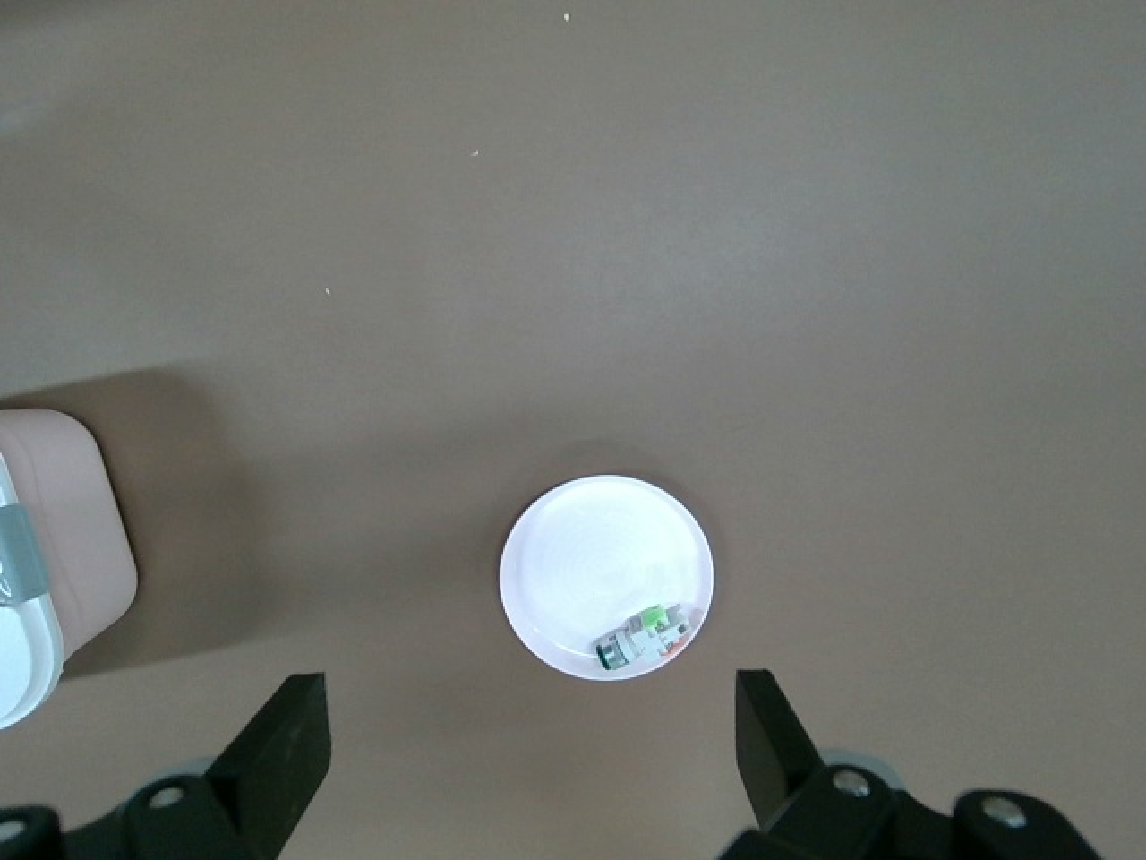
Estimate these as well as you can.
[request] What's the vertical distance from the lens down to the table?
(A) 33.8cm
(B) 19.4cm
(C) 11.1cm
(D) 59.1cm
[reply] D
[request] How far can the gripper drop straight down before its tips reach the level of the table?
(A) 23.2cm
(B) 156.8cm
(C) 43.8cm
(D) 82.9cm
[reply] C
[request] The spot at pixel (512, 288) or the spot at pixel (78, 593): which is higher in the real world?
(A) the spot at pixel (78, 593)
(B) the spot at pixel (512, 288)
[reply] A
